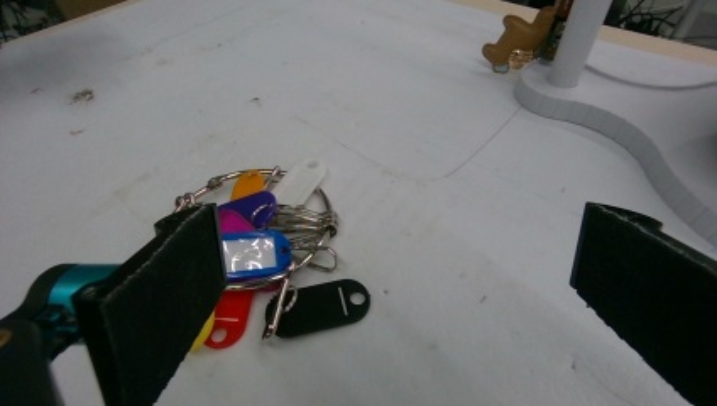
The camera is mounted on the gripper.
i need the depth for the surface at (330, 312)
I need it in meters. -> Approximately 0.164 meters.
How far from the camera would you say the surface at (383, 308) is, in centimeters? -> Approximately 16.9 centimeters.
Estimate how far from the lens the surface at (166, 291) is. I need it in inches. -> Approximately 2.6 inches.
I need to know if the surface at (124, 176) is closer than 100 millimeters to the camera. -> No.
